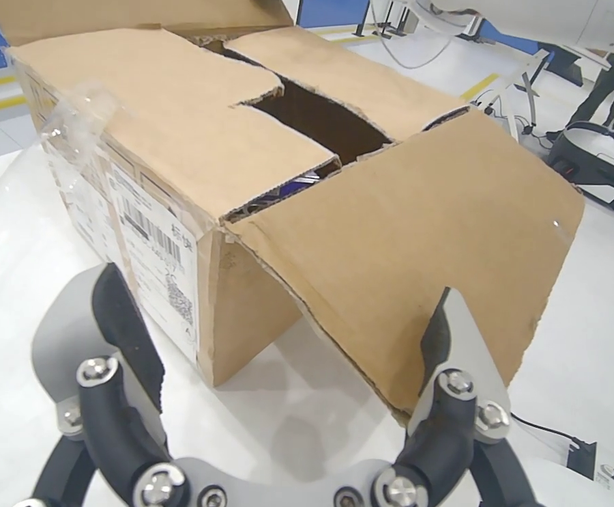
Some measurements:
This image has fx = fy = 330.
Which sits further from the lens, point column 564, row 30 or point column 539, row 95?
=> Point column 539, row 95.
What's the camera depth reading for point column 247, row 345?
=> 23.4 cm.
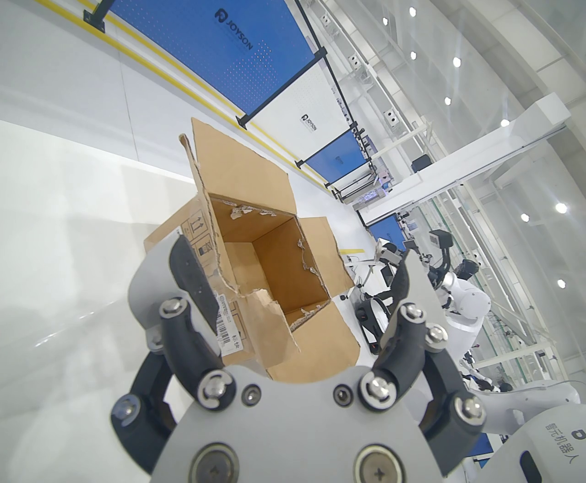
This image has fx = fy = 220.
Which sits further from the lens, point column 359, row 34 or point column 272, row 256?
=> Point column 359, row 34.
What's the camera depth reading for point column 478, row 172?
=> 561.3 cm.
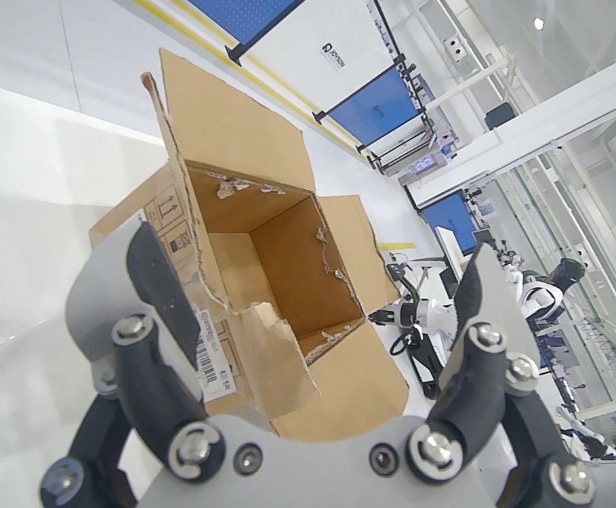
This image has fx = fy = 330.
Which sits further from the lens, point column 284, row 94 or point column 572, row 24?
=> Point column 572, row 24.
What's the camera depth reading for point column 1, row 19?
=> 102.5 cm.
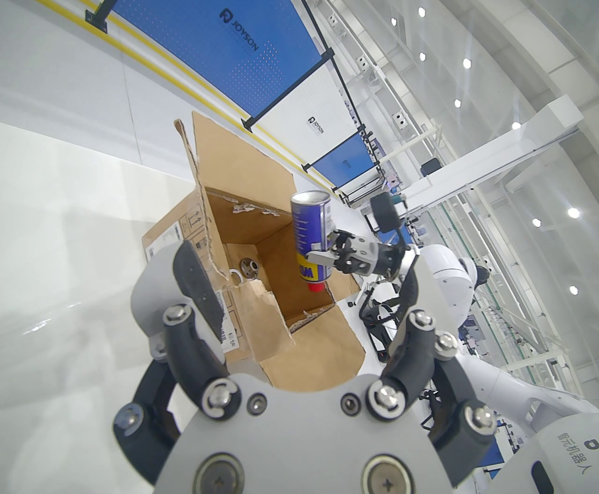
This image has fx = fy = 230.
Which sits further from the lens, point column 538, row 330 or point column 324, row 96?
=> Point column 538, row 330.
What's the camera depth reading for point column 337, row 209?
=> 460.5 cm.
